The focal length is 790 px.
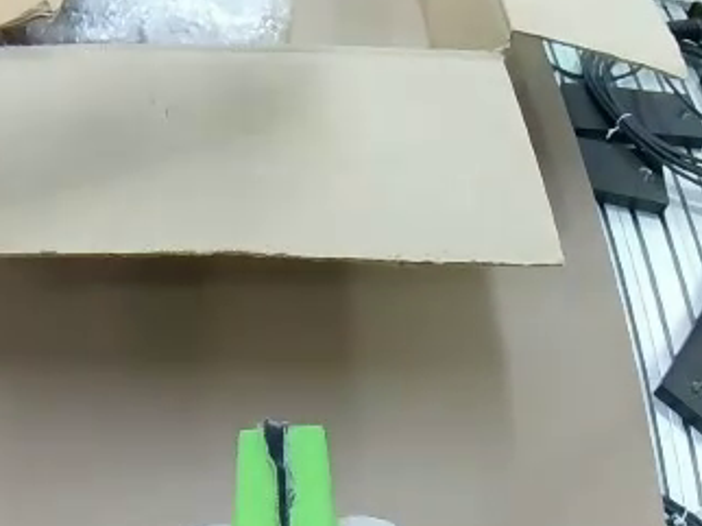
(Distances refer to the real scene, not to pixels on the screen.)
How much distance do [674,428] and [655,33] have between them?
29.8 centimetres

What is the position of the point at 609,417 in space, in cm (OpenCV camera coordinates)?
(13.7, 8.0, 39.5)

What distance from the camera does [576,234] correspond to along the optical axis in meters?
0.459

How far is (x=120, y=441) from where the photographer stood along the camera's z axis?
35.1cm

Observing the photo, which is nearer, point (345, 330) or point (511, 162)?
point (511, 162)

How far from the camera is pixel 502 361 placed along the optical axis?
405mm

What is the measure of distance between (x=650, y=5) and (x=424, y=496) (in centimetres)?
31.6

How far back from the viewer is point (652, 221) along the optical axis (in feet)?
2.219

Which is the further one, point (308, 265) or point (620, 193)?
point (620, 193)

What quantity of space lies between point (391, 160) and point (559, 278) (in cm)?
15.3

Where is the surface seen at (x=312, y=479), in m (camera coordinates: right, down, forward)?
(-0.006, 0.037, 0.132)

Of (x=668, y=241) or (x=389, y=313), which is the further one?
(x=668, y=241)

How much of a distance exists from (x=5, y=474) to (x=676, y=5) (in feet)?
2.840

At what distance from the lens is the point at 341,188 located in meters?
0.325

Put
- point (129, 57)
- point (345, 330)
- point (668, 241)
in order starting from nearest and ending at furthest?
1. point (129, 57)
2. point (345, 330)
3. point (668, 241)

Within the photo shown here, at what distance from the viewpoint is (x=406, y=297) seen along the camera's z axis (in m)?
0.419

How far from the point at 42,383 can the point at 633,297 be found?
47.2 centimetres

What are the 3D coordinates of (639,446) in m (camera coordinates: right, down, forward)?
(0.153, 0.094, 0.388)

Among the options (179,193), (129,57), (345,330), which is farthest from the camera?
(345,330)

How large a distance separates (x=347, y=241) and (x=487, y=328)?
13.6 cm

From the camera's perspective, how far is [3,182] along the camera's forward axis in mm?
305

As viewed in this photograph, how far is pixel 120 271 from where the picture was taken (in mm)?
403

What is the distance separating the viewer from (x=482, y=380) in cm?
39.7
